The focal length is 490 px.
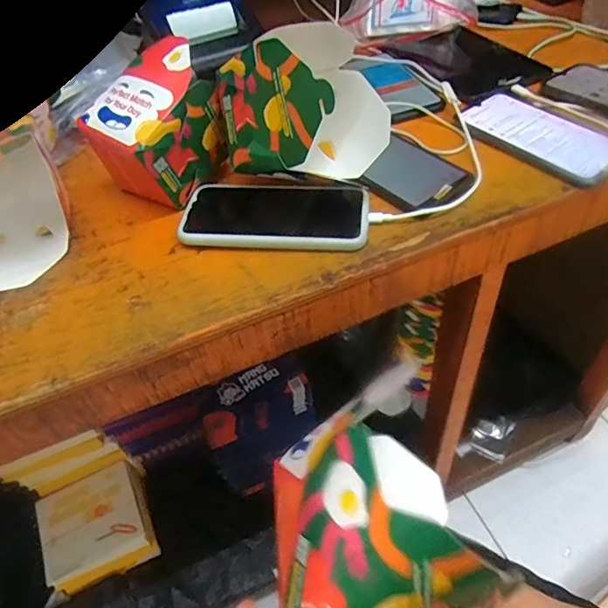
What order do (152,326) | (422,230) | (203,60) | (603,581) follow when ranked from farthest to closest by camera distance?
(603,581)
(203,60)
(422,230)
(152,326)

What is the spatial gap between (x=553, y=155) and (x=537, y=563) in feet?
2.880

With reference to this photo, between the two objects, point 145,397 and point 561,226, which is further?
point 561,226

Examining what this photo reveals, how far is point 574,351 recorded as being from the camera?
105.0 centimetres

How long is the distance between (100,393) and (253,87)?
0.915 feet

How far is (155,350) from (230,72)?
0.242 meters

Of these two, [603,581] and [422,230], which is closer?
[422,230]

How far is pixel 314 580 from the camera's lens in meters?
0.238

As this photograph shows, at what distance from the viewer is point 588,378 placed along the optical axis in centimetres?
101.9

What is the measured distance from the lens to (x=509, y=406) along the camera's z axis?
121.6 cm

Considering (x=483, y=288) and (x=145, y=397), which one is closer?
(x=145, y=397)

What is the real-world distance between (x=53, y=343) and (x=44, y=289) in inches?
2.67

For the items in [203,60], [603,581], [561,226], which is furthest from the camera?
[603,581]

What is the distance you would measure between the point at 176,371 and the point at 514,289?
2.801 ft

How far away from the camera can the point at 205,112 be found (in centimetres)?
45.7

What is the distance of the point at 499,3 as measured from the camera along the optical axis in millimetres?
750

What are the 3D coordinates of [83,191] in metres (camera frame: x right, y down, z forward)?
(-0.239, -0.122, 0.531)

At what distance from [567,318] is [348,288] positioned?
2.533 ft

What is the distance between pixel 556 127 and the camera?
1.664 ft

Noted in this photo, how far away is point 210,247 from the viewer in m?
0.446

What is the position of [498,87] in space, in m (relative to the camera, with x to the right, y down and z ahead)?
(0.233, -0.259, 0.585)

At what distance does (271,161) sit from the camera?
0.426 m

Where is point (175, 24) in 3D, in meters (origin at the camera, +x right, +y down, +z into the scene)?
(-0.156, -0.340, 0.594)
